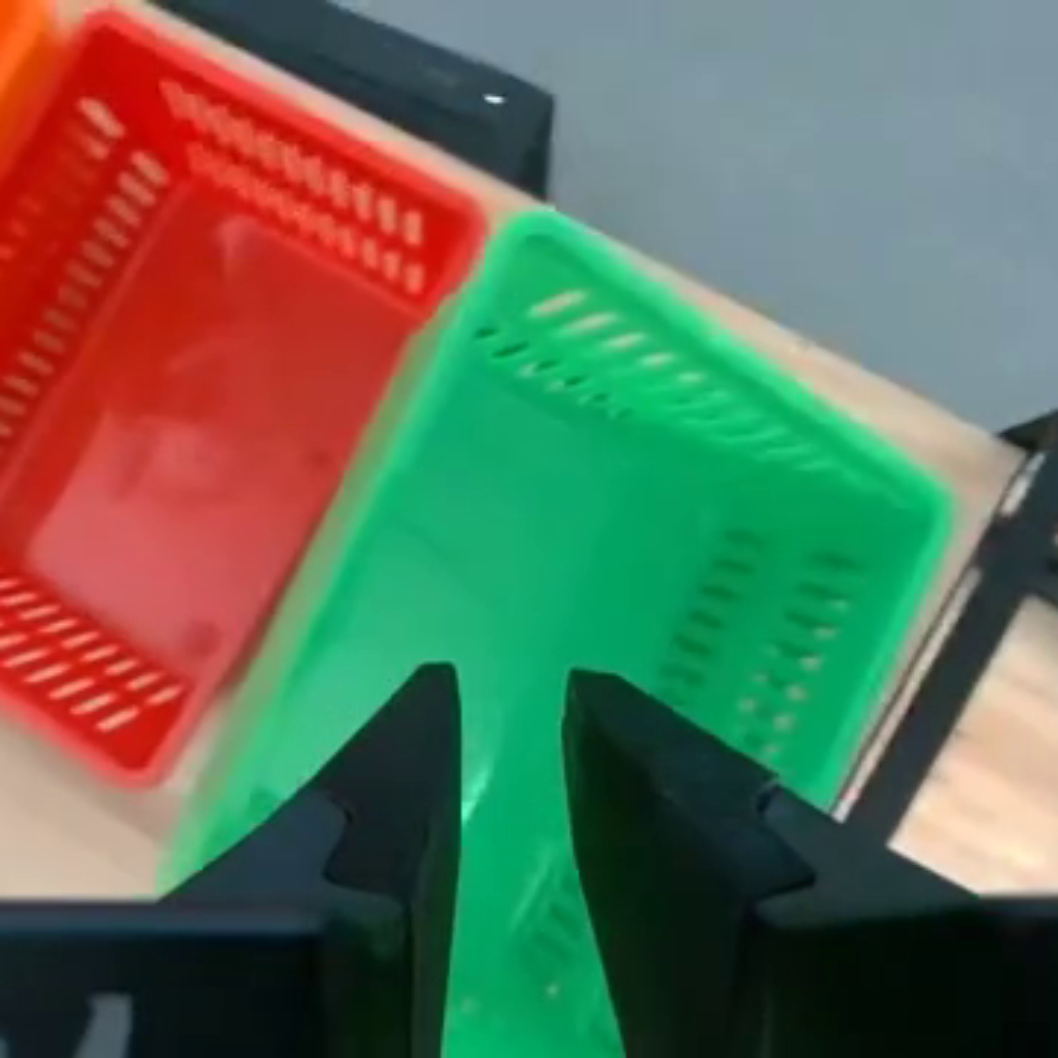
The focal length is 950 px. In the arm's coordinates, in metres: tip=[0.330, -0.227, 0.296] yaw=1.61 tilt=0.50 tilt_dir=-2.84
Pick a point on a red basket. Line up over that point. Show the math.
Red basket: at (74, 489)
Going straight down, the gripper lands at: (552, 660)
Offset right in the picture ≈ -0.139 m
Offset up in the picture ≈ 0.050 m
Picture right, in the arm's axes = (cos(yaw), sin(yaw)) = (cos(1.61), sin(1.61)) = (-0.039, 0.999)
Picture up, in the arm's axes = (-sin(yaw), cos(yaw)) = (-0.999, -0.039)
Move = offset right × picture right + offset up × picture up = -0.139 × (-0.039, 0.999) + 0.050 × (-0.999, -0.039) = (-0.045, -0.141) m
Target = tip + move = (0.330, -0.227) + (-0.045, -0.141) = (0.285, -0.368) m
Length of the move = √((-0.045)² + (-0.141)²) = 0.148 m
Already lined up (within 0.02 m)? 0.148 ≥ 0.02, so no
